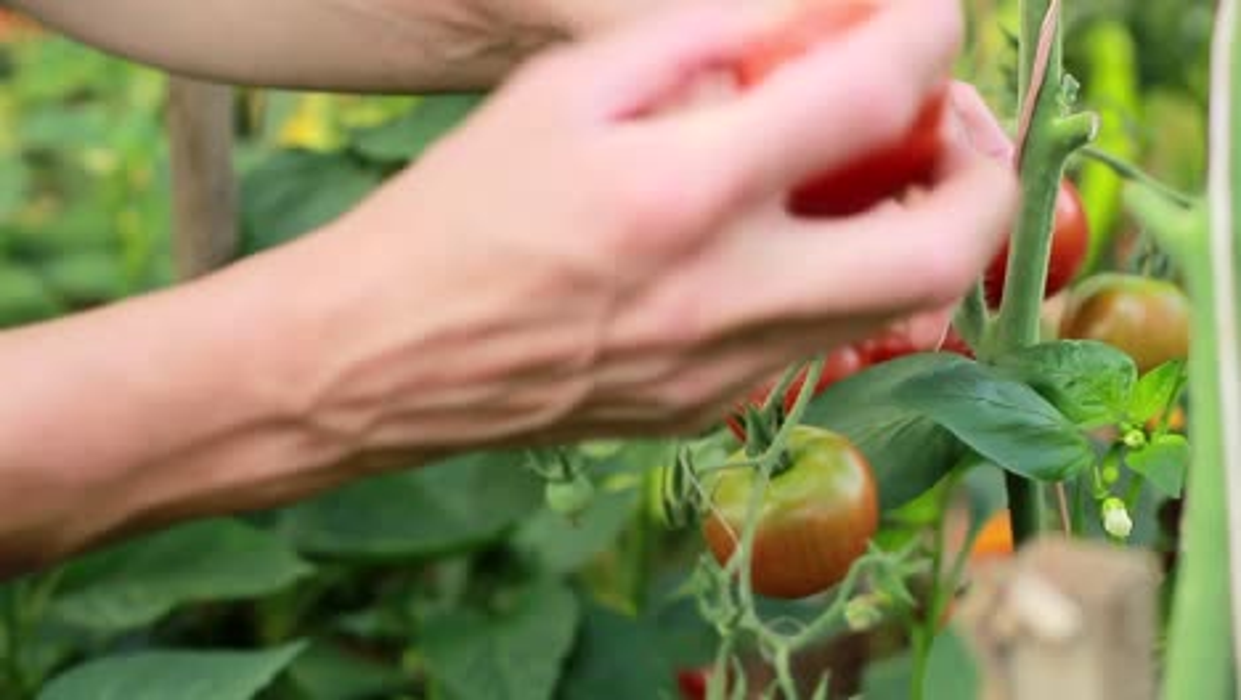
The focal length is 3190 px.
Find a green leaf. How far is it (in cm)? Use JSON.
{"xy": [173, 574], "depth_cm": 143.5}
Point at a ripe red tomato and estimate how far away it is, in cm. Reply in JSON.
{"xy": [799, 515], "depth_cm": 108.9}
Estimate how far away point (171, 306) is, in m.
0.914
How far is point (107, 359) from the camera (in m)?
0.915
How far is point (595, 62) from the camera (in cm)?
87.9
